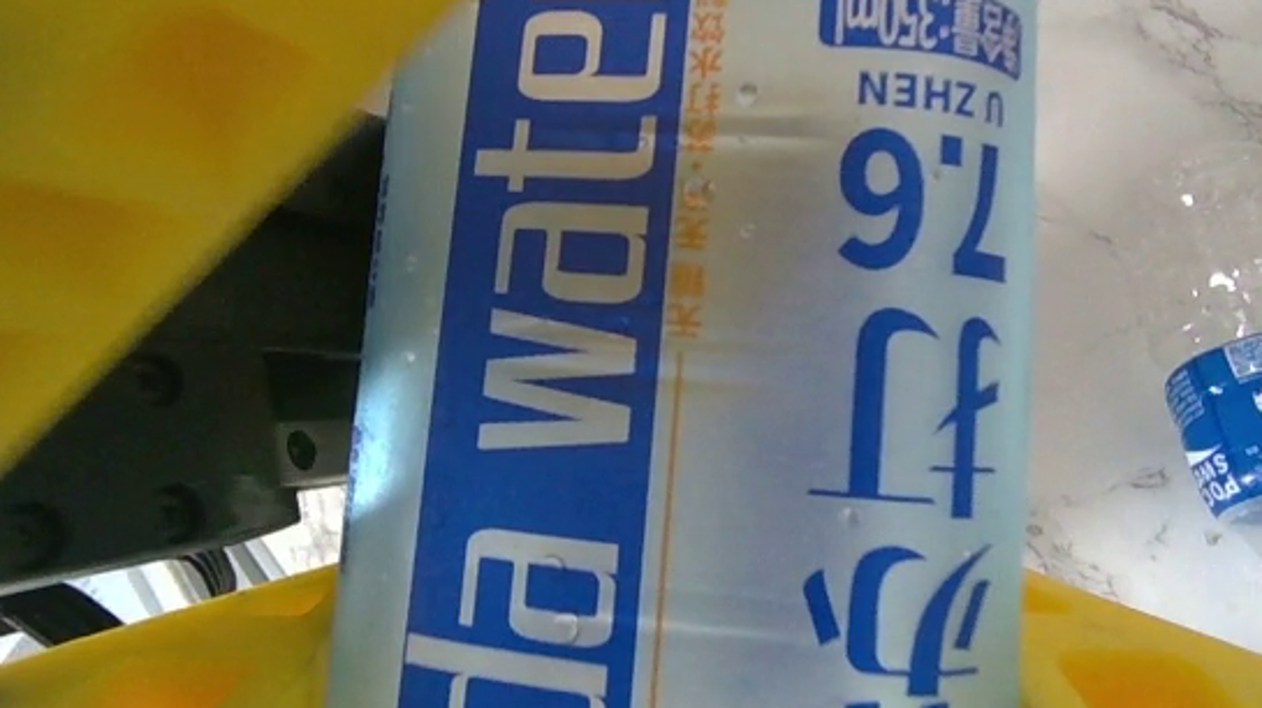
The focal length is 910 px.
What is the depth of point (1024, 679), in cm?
6.6
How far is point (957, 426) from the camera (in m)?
0.061
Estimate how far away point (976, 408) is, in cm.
6.2
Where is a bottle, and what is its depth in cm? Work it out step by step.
Location: (693, 341)
Edge pixels: (380, 239), (1030, 266)
Size in the image = √((1030 − 380)² + (266 − 239)²) = 651 px
Actual size ≈ 4.8 cm
Depth = focal length × actual size ÷ size in the image = 910 × 4.8 ÷ 651 = 6.7 cm
